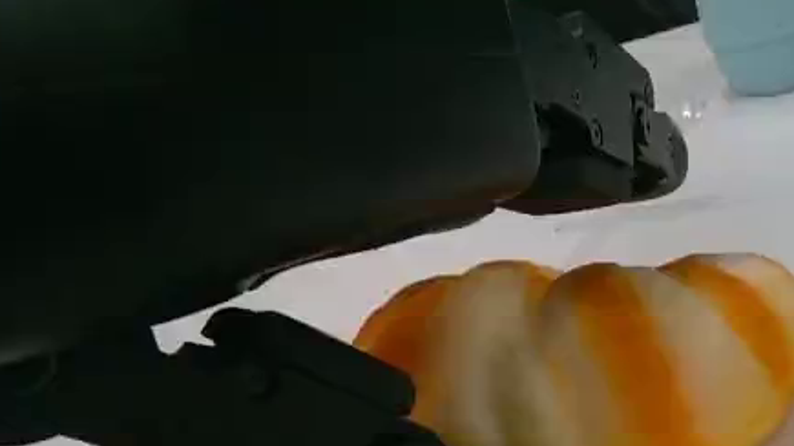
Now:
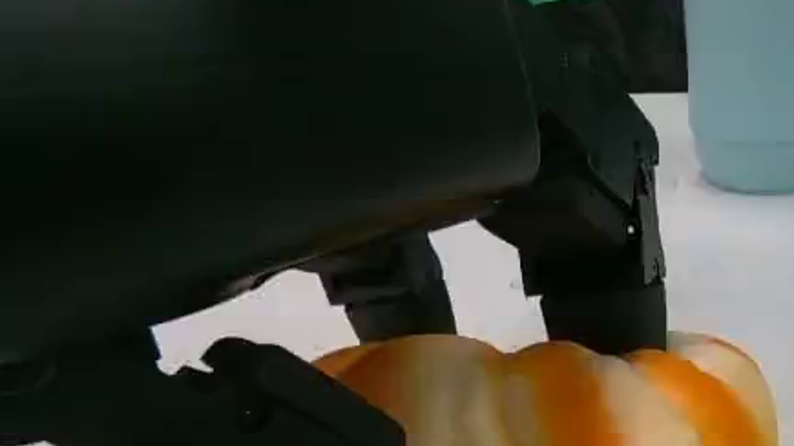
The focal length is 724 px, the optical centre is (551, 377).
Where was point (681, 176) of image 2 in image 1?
[709, 95]
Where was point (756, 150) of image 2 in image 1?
[775, 49]
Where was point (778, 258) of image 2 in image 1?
out of view
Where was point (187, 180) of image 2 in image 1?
on the gripper
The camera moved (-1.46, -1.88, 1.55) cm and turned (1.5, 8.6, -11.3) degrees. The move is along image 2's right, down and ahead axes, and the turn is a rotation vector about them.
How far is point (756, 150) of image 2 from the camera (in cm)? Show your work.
Match in image 1: (775, 49)
Lens distortion: small
Without the rotation = (775, 49) rotated by (-1.5, -8.6, 11.3) degrees = (714, 121)
Shift in x = 714 - 756 = -42 px
Pixels from centre = 714 - 551 = 163 px
Depth = (focal length * move right - pixels from centre * move ahead) / shift = (724 * (-1.46) - 163 * 1.55) / (-42) = (-1057.04 - 252.65) / (-42) = -1309.69 / (-42) = 31.2 cm
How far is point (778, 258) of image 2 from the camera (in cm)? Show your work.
Match in image 1: out of view, so can't triangulate
Depth by eye ≈ 27.4 cm
